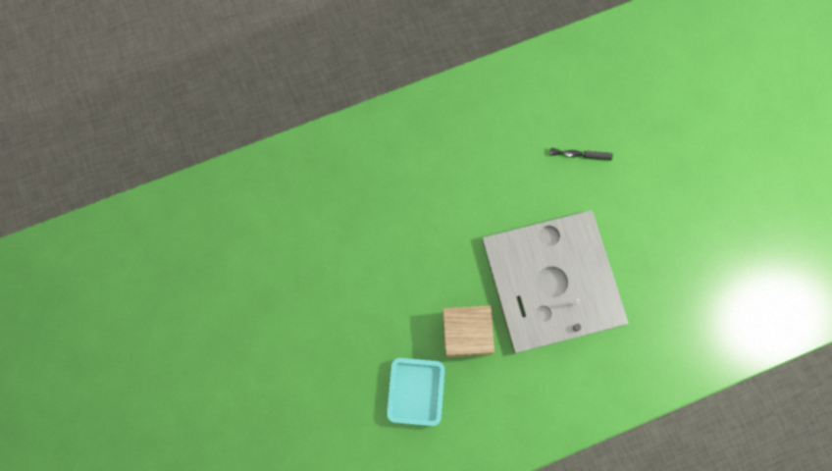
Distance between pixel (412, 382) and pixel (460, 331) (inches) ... 3
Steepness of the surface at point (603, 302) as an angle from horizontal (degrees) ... 0
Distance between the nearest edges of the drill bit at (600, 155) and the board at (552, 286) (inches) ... 3
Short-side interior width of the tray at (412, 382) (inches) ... 2
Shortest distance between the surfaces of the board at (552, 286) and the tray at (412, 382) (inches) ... 3
